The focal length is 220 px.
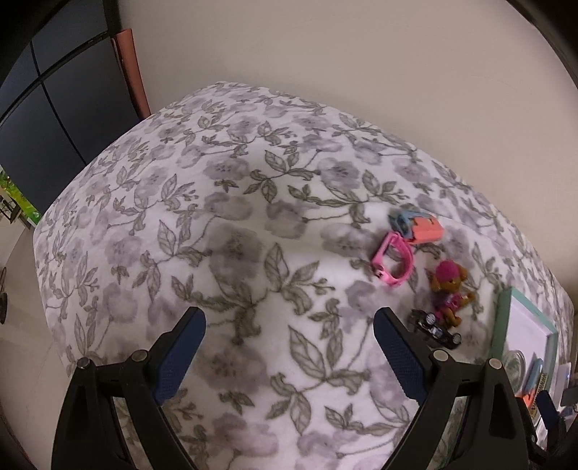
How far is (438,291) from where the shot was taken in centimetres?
22.3

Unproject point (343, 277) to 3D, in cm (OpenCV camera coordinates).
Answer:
(5.9, 3.1, 23.4)

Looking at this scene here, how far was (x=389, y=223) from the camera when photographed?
27.1cm

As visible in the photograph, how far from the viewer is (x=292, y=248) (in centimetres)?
24.4

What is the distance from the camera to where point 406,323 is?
210mm

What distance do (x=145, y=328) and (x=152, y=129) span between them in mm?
441

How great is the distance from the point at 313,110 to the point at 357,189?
244mm

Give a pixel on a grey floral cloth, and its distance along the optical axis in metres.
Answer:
(224,231), 0.252 metres

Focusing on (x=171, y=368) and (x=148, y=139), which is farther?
(x=148, y=139)

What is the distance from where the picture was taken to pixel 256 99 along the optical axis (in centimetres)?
43.6

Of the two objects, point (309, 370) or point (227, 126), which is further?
point (227, 126)

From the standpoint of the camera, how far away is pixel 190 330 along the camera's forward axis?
0.308ft

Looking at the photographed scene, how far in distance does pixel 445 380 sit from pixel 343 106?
52.0 cm

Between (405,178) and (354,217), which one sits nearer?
(354,217)

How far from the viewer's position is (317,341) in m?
0.204

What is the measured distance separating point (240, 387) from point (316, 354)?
82 millimetres

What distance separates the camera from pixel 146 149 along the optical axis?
13.92 inches

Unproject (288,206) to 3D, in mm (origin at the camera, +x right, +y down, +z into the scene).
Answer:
(0, -54, 281)
